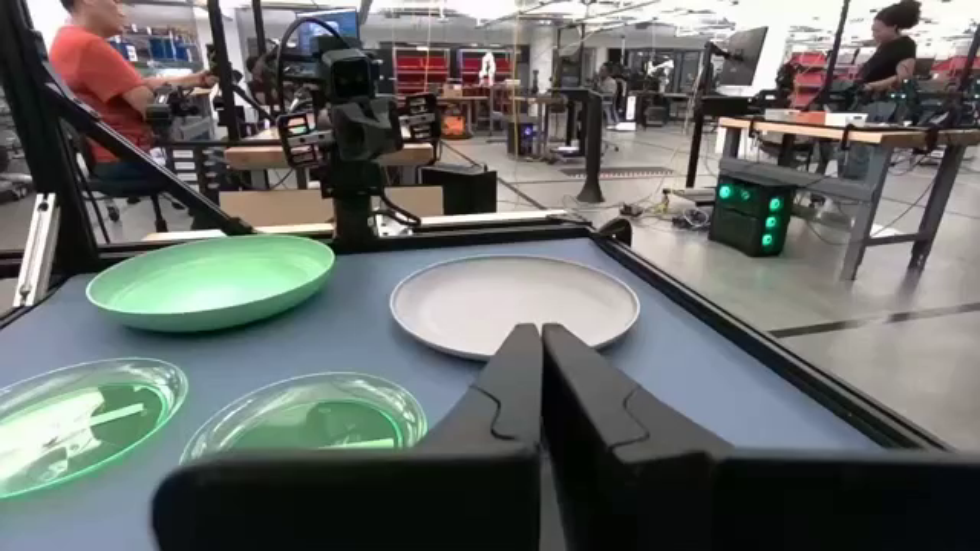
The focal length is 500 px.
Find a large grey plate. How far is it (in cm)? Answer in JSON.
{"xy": [464, 299], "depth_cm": 56.1}
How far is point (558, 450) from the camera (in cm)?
8.7
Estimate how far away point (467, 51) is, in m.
4.773
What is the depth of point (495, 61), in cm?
486.7
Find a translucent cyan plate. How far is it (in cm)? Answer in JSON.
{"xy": [325, 410], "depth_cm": 37.3}
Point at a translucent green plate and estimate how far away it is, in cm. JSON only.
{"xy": [202, 285], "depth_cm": 60.4}
